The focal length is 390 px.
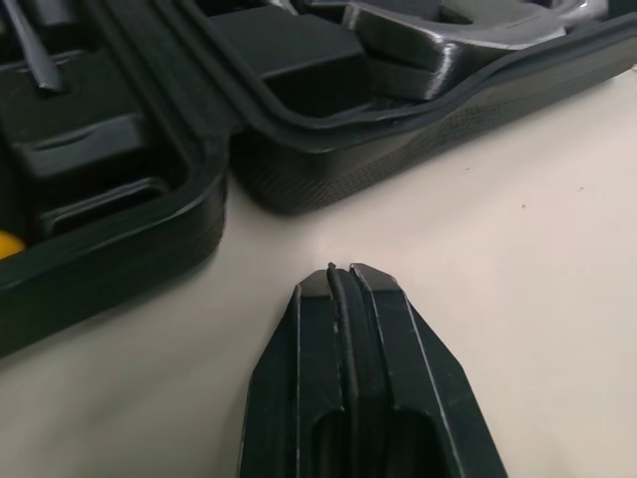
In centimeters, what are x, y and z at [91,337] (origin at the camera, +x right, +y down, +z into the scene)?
(-4.9, 2.1, 8.3)

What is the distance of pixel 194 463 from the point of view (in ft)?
0.24

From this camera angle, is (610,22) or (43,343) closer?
(43,343)

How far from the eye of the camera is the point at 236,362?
0.09 m

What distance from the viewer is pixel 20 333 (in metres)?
0.07

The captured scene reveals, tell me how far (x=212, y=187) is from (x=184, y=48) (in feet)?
0.16

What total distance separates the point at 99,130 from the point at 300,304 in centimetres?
6.1

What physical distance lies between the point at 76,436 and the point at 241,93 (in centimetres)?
7.8

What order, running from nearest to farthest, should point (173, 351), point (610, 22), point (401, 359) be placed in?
point (401, 359), point (173, 351), point (610, 22)

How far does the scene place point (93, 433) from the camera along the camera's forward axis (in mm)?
76

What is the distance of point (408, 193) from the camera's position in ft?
0.38

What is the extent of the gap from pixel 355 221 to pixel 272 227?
0.02m

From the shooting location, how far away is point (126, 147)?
86 mm

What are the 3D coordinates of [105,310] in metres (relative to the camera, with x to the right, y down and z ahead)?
(-0.043, 0.014, 0.079)

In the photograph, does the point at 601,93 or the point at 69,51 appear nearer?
the point at 69,51

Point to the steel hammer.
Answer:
[448,29]

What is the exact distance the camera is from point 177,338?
86mm

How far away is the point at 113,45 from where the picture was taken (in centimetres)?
10.0
